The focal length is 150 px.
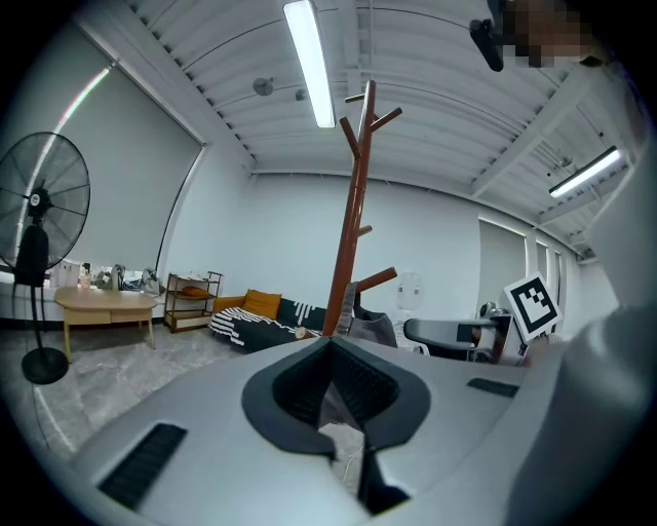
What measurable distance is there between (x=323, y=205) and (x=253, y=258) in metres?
1.361

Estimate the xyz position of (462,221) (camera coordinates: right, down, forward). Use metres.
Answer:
(2.042, -0.635, 1.903)

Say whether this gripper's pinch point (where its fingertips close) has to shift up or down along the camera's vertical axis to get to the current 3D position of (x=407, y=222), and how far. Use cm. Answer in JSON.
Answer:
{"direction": "up", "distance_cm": 62.8}

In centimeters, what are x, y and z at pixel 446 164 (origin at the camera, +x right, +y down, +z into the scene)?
(161.9, -135.8, 163.3)

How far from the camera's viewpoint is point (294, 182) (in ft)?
7.924

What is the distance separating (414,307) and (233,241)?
2.877m

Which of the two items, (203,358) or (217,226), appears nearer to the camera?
(203,358)

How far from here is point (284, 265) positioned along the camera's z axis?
7.190ft

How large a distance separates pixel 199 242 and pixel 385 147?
9.430ft

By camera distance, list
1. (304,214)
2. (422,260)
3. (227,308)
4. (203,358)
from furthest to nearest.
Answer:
1. (304,214)
2. (422,260)
3. (227,308)
4. (203,358)

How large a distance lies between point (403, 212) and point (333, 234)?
42.75 inches

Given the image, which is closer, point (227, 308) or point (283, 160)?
point (227, 308)

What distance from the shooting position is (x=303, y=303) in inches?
81.53

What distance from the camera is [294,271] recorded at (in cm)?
215.9

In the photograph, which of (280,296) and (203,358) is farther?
(280,296)

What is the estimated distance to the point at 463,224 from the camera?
1895 millimetres

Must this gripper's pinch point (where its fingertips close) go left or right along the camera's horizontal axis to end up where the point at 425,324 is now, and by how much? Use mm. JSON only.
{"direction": "right", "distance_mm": 110}

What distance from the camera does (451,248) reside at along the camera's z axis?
1.878 m

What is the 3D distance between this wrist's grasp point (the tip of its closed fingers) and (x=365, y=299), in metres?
1.932

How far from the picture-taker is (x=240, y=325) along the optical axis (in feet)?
4.900

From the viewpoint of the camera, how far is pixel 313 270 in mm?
2123

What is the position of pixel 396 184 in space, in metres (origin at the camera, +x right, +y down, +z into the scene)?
(1.050, -1.218, 2.146)

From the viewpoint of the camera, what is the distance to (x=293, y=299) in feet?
6.896

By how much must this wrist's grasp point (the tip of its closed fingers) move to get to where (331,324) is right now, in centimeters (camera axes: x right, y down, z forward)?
(-0.4, 5.4, 14.9)

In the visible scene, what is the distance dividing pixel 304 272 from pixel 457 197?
2.682 meters

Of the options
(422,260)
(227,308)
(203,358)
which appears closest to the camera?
(203,358)

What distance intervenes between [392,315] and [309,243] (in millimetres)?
1478
